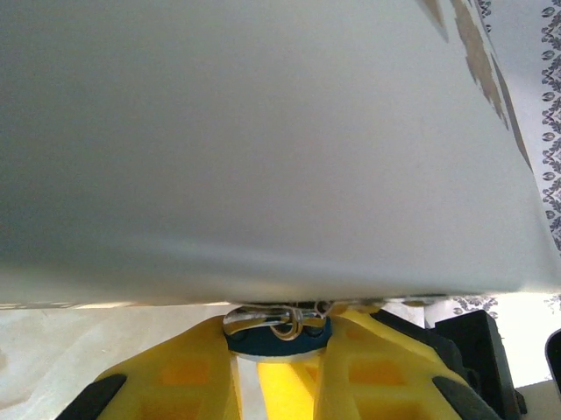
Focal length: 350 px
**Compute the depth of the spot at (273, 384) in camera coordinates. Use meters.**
0.106 m

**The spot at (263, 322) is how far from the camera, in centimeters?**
7.9 cm

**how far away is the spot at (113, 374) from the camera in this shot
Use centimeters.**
6.4 cm

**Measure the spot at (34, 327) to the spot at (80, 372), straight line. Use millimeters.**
27 mm

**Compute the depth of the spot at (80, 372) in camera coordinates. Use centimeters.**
13.3 cm

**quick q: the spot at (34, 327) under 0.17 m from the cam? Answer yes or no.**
yes

